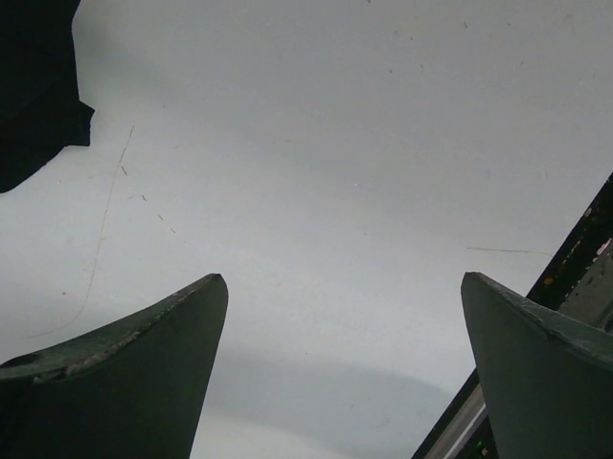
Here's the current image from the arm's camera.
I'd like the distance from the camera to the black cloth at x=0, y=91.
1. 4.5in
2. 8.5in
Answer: 2
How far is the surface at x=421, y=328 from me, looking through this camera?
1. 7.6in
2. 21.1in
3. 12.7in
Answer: 3
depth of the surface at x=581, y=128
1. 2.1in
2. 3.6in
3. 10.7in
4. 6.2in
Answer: 3
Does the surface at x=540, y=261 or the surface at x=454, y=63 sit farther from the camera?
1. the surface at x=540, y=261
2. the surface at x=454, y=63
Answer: 1
